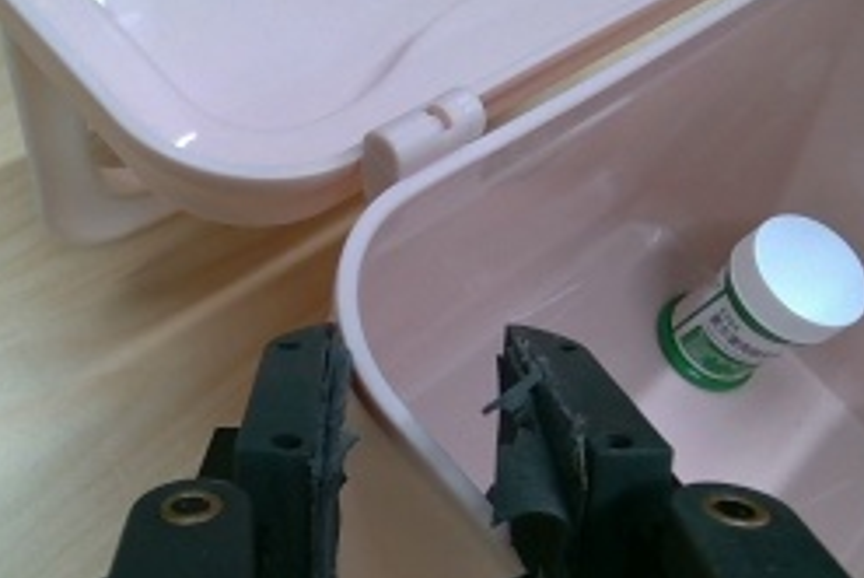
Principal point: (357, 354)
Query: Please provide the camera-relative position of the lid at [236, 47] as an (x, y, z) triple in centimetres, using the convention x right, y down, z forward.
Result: (-2.6, -6.6, 16.3)
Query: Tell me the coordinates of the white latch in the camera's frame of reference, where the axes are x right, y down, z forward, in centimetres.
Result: (0.6, -2.7, 9.7)
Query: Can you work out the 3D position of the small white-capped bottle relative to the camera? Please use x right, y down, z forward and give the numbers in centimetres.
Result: (12.8, -1.7, 22.5)
